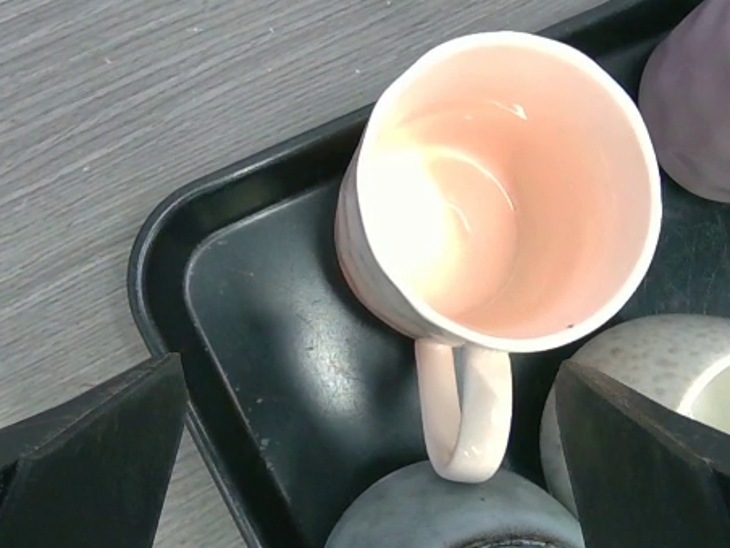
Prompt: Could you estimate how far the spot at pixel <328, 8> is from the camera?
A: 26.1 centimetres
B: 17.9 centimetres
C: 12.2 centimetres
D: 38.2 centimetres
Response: A

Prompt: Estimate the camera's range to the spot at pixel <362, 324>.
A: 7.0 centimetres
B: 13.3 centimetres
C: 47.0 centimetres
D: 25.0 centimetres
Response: D

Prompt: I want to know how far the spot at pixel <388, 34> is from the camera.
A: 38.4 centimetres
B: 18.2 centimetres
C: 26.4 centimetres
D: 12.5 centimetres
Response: C

